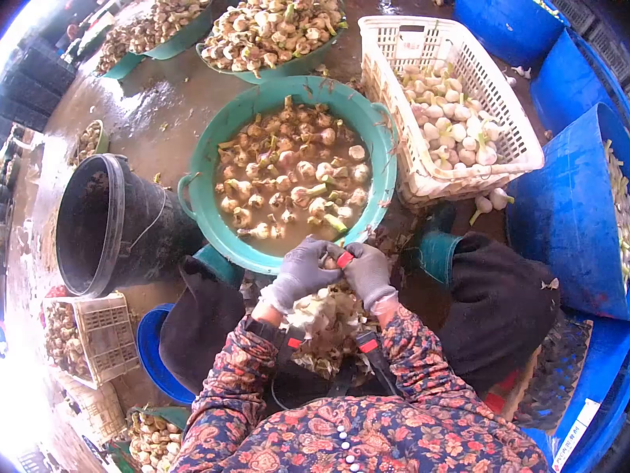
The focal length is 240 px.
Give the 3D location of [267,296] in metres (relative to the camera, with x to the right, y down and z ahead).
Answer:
(-0.072, 0.090, 0.356)

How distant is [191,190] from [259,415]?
21.61 inches

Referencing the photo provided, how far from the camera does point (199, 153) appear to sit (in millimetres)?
603

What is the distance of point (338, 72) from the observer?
74.2 cm

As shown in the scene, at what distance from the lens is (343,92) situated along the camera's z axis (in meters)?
0.551

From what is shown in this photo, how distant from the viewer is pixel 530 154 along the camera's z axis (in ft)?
1.274

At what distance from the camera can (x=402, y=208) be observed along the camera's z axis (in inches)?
26.41

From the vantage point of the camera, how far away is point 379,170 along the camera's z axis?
21.79 inches

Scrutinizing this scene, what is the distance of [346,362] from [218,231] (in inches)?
17.20

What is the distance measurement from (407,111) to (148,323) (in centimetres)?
75.1

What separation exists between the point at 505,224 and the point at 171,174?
117.1 cm

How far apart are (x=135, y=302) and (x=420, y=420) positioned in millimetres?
1038

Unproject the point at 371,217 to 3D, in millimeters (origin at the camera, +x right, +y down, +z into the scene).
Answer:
(125, -43, 531)

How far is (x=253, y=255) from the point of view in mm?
548

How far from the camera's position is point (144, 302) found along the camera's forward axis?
2.527 ft

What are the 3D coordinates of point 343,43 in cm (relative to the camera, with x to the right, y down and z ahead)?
(11.6, -76.7, 73.5)

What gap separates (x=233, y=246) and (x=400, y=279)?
1.477 ft

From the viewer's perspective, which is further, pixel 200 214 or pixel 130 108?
pixel 130 108

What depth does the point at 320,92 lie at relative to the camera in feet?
1.940
